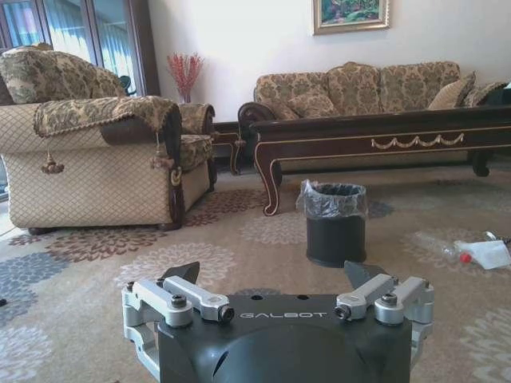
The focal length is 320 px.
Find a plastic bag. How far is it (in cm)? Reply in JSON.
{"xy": [332, 201], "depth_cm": 106.0}
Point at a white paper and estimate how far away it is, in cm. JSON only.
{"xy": [490, 254], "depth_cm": 100.0}
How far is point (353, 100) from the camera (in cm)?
321.9
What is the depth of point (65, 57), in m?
1.77
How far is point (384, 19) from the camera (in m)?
3.29
